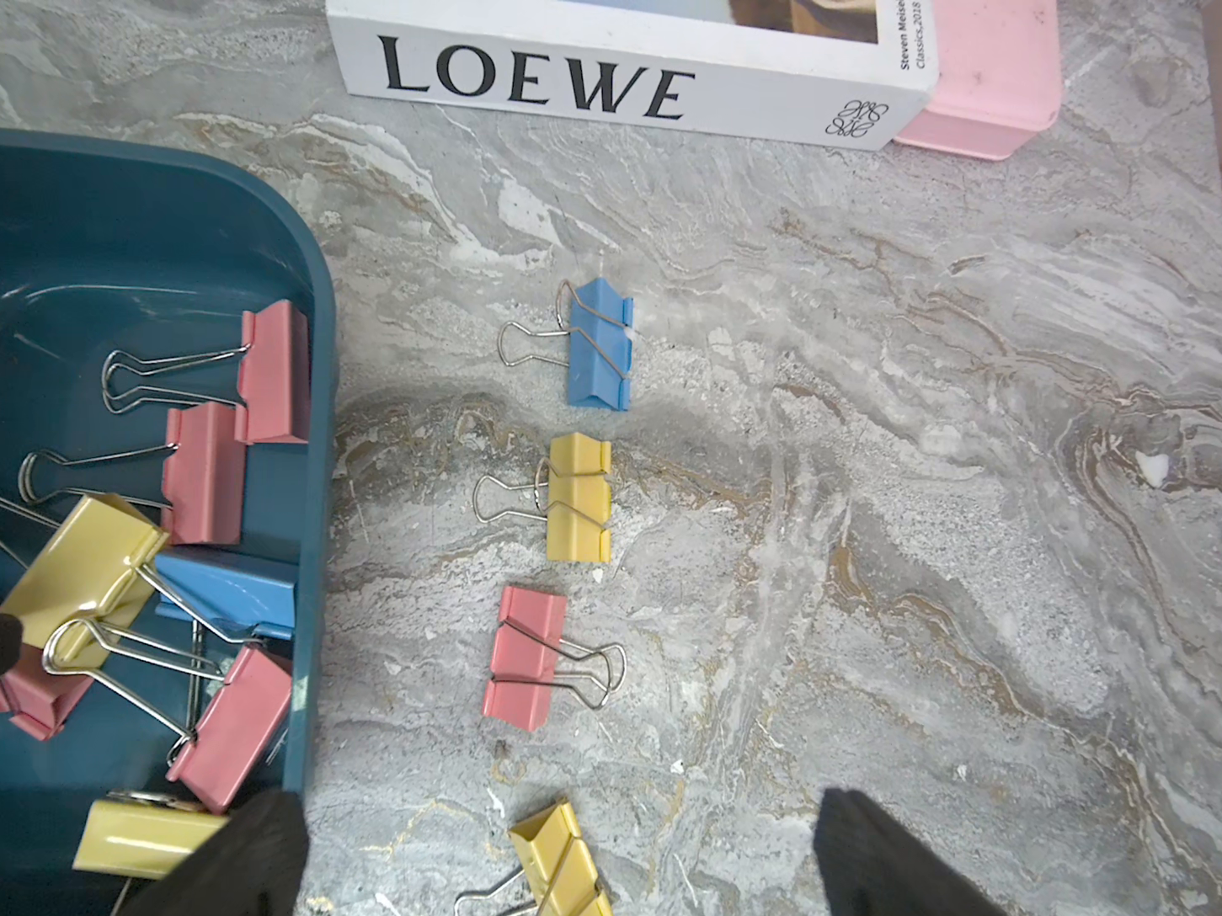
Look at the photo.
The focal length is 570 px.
(1) Relative to the blue clip at (241, 591), is steering to the right a move away from or toward it?
Solution: away from
(2) Someone meant to say 'the left one' of the yellow binder clip at (556, 871) and the blue clip at (241, 591), as the camera sees them, but said 'the right one' by mistake. Which did they intend, the blue clip at (241, 591) or the yellow binder clip at (556, 871)?
Solution: the blue clip
(3) Asked to hand over the left-hand one of the two as seen in the picture, which would you give, the pink clip at (241, 721) or the yellow binder clip at (556, 871)?
Solution: the pink clip
